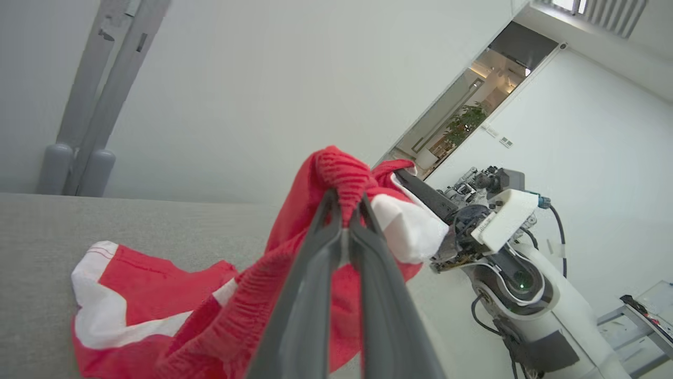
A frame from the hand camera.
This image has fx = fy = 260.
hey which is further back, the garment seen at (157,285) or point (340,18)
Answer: Farther: point (340,18)
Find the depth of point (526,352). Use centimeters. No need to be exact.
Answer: I'd estimate 21 cm.
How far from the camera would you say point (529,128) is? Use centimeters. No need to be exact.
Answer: Estimated at 339 cm.
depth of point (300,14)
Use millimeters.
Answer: It's roughly 550 mm from the lens.
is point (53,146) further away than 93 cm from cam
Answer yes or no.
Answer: no
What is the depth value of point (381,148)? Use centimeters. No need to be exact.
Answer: 113 cm from the camera.
